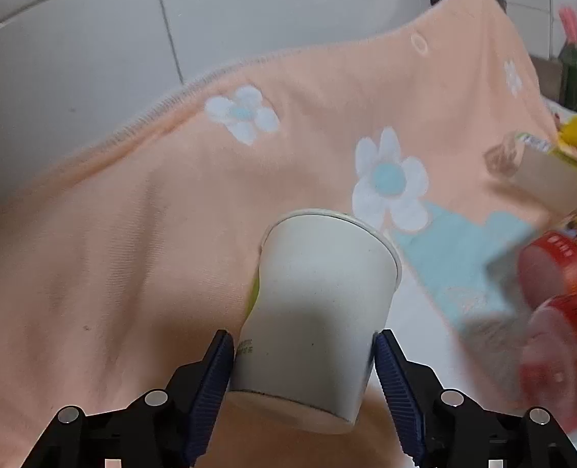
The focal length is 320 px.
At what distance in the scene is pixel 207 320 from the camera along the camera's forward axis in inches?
6.13

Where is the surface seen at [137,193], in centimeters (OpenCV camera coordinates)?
(-6.9, -1.9, 13.2)

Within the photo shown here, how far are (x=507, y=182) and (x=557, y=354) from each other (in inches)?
9.33

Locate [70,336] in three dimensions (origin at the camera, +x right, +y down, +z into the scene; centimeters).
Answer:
(-10.3, 4.5, 11.6)

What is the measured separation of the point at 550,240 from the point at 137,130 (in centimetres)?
23.5

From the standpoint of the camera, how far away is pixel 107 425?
0.066 meters

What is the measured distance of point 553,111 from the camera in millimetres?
385

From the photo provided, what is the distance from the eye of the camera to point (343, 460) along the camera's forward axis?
0.400ft

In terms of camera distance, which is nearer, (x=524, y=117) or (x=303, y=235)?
(x=303, y=235)

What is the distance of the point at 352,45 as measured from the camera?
0.717 ft

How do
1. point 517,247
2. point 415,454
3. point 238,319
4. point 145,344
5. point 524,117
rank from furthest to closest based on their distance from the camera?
1. point 524,117
2. point 517,247
3. point 238,319
4. point 145,344
5. point 415,454

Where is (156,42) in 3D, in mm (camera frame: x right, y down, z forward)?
(-69, -101, 132)

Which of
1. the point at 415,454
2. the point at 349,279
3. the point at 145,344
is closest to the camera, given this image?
the point at 415,454

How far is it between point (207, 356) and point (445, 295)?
159 millimetres

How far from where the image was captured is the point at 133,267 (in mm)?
132

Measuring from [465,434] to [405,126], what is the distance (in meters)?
0.258

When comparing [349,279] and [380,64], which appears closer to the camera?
[349,279]

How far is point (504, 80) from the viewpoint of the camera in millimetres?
279

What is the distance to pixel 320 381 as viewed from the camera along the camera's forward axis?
0.309ft

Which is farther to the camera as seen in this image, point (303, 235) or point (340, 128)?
point (340, 128)

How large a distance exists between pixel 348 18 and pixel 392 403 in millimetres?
271

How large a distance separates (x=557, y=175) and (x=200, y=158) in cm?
29.5

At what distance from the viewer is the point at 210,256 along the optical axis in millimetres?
155
